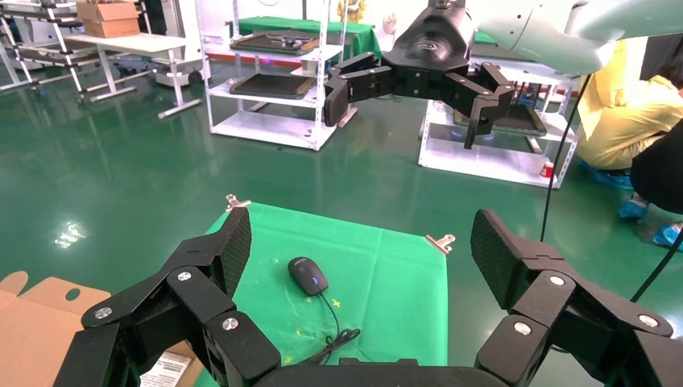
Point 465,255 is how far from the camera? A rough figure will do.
approx. 1.7 m
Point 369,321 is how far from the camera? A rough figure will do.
approx. 0.7 m
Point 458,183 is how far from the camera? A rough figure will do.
approx. 2.3 m
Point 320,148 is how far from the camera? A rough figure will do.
approx. 2.6 m
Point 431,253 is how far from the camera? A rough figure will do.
approx. 0.9 m
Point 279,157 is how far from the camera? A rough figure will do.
approx. 2.4 m
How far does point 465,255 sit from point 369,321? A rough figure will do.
approx. 1.1 m
